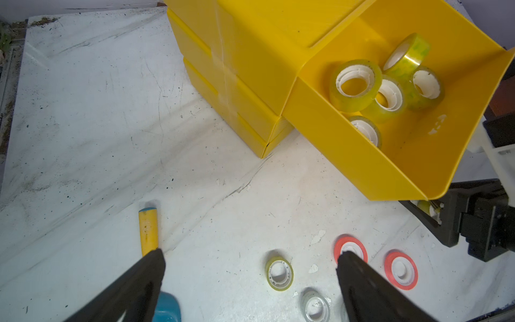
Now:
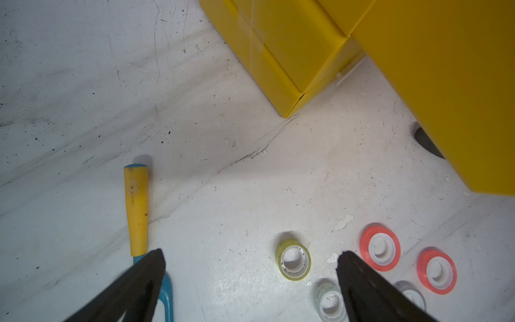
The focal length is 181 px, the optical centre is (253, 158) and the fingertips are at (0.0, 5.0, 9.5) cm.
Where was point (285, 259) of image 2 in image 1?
[273, 274]
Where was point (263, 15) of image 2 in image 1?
[233, 98]
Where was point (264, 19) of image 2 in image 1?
[235, 100]
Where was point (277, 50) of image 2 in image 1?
[246, 117]
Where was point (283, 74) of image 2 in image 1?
[253, 131]
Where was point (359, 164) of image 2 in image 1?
[325, 187]
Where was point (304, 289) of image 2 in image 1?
[291, 299]
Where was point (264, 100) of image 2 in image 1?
[244, 146]
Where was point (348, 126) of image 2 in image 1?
[312, 158]
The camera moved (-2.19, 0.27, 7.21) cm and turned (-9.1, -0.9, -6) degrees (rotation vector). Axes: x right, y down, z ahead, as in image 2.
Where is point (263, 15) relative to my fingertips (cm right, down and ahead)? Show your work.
Same point in image 1: (233, 98)
Lens distortion: small
Corrected for the turn = (233, 98) rotated by (9.1, 0.9, 6) degrees = (243, 62)
Parallax in y = 62 - 15 = 47 px
Pixels from centre = 62 - 158 = -96 px
Depth = (focal length · move down - pixels from centre · move ahead) / parallax = (181 · 0.27 - (-96) · 7.21) / 47 = (48.87 - (-692.16)) / 47 = 741.03 / 47 = 15.8 cm
Right of the camera ≈ 0.9 cm
Down from the camera ≈ -11.7 cm
From the fingertips = (right, down, depth) - fingertips = (0.9, -11.7, 15.8) - (0.0, 5.0, 9.5) = (0.9, -16.7, 6.3) cm
Between the fingers? no
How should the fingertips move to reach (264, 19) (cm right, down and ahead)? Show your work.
Same point in image 1: (235, 100)
Lens distortion: small
Corrected for the turn = (235, 100) rotated by (9.1, 0.9, 6) degrees = (245, 65)
Parallax in y = 65 - 19 = 46 px
Pixels from centre = 65 - 158 = -93 px
Depth = (focal length · move down - pixels from centre · move ahead) / parallax = (181 · 0.27 - (-93) · 7.21) / 46 = (48.87 - (-670.53)) / 46 = 719.4 / 46 = 15.6 cm
Right of the camera ≈ 1.0 cm
Down from the camera ≈ -11.2 cm
From the fingertips = (right, down, depth) - fingertips = (1.0, -11.2, 15.6) - (0.0, 5.0, 9.5) = (1.0, -16.2, 6.1) cm
Between the fingers? no
